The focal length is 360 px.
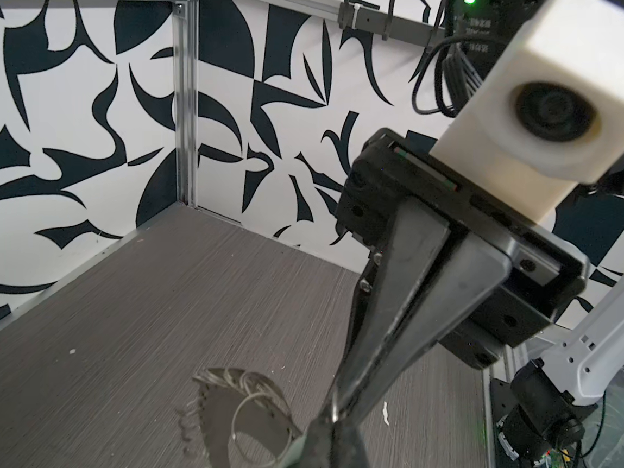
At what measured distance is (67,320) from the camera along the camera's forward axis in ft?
1.886

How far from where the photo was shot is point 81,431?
0.454 metres

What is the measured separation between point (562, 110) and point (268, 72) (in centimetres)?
72.1

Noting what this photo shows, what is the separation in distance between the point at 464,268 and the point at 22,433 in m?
0.544

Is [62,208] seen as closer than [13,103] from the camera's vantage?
No

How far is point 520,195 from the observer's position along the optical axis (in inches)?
5.48

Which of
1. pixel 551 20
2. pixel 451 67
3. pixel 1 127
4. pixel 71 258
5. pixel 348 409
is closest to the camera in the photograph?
pixel 551 20

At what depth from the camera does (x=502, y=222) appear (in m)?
0.144

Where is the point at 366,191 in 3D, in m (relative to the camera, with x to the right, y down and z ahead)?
(0.024, -0.017, 0.153)

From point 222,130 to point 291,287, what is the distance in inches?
14.69

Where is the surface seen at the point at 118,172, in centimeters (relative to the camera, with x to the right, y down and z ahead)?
(-36.9, -11.2, 72.0)

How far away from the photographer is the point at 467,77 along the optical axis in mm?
176

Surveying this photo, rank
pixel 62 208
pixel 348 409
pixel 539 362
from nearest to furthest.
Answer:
1. pixel 348 409
2. pixel 539 362
3. pixel 62 208

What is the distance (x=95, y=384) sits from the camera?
0.504 meters

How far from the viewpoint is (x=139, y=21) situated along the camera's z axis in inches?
25.71

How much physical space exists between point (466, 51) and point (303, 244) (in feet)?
2.412

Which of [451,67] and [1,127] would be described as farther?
[1,127]

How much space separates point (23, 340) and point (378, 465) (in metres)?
0.521

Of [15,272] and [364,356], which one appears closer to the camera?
[364,356]

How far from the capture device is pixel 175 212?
2.797ft

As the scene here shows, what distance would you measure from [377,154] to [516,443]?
0.535 meters

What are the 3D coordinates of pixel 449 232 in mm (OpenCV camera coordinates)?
(52, -1, 134)

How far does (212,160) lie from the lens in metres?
0.878
